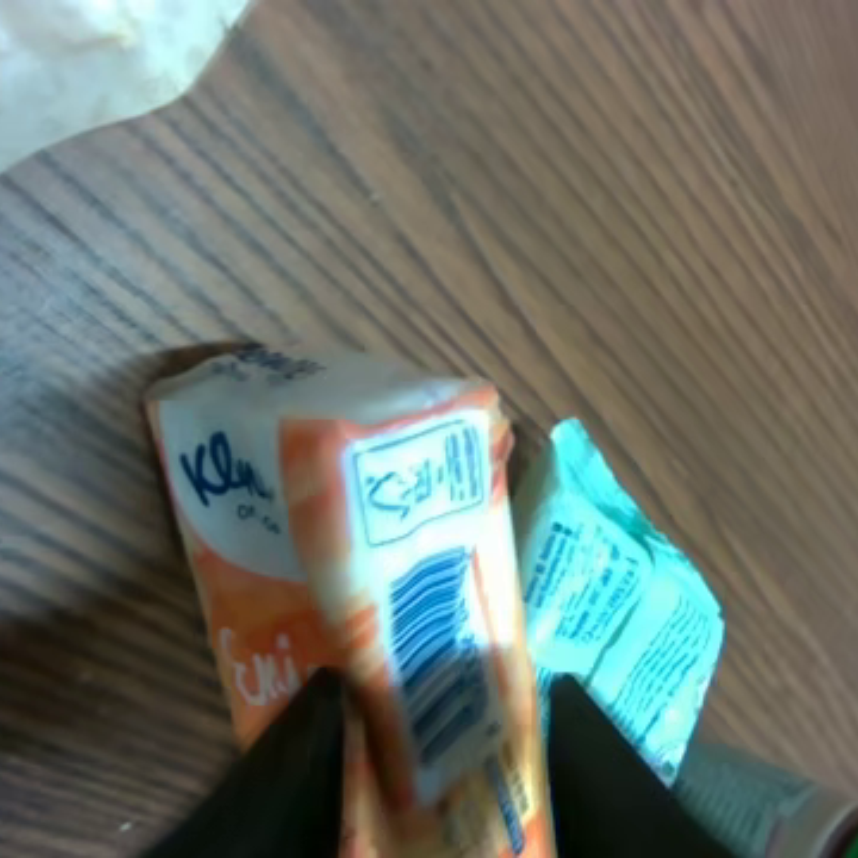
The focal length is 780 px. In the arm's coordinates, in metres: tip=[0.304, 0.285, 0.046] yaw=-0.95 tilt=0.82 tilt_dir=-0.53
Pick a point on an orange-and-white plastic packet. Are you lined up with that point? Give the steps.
Orange-and-white plastic packet: at (392, 549)
Where the gripper would land if lowered straight down: (451, 710)
Offset right in the picture: about -0.011 m
Offset up in the picture: about 0.023 m
Picture right, in the arm's axes = (cos(yaw), sin(yaw)) = (cos(-0.95), sin(-0.95)) = (0.582, -0.813)
Picture up, in the arm's axes = (-sin(yaw), cos(yaw)) = (0.813, 0.582)
Move = offset right * picture right + offset up * picture up = -0.011 * (0.582, -0.813) + 0.023 * (0.813, 0.582) = (0.012, 0.022) m
Target = tip + move = (0.304, 0.285) + (0.012, 0.022) = (0.316, 0.307) m
Distance to move = sqrt(0.012^2 + 0.022^2) = 0.025 m
Lined up (within 0.02 m)? 0.025 >= 0.02, so no
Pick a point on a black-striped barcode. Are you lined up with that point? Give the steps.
Black-striped barcode: at (442, 642)
Where the gripper would land if lowered straight down: (451, 710)
Offset right in the picture: about -0.005 m
Offset up in the picture: about 0.011 m
Picture right, in the arm's axes = (cos(yaw), sin(yaw)) = (cos(-0.95), sin(-0.95)) = (0.582, -0.813)
Picture up, in the arm's axes = (-sin(yaw), cos(yaw)) = (0.813, 0.582)
Move = offset right * picture right + offset up * picture up = -0.005 * (0.582, -0.813) + 0.011 * (0.813, 0.582) = (0.006, 0.010) m
Target = tip + move = (0.304, 0.285) + (0.006, 0.010) = (0.310, 0.295) m
Distance to move = sqrt(0.006^2 + 0.010^2) = 0.012 m
Lined up (within 0.02 m)? 0.012 < 0.02, so yes
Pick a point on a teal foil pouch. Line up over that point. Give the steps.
Teal foil pouch: at (616, 599)
Where the gripper would land if lowered straight down: (451, 710)
Offset right in the picture: about 0.067 m
Offset up in the picture: about -0.008 m (measured parallel to the ground, though from here the point appears above the landing spot)
Picture right, in the arm's axes = (cos(yaw), sin(yaw)) = (cos(-0.95), sin(-0.95)) = (0.582, -0.813)
Picture up, in the arm's axes = (-sin(yaw), cos(yaw)) = (0.813, 0.582)
Move = offset right * picture right + offset up * picture up = 0.067 * (0.582, -0.813) + (-0.008) * (0.813, 0.582) = (0.032, -0.059) m
Target = tip + move = (0.304, 0.285) + (0.032, -0.059) = (0.336, 0.226) m
Distance to move = sqrt(0.032^2 + (-0.059)^2) = 0.067 m
Lined up already (within 0.02 m)? 0.067 >= 0.02, so no
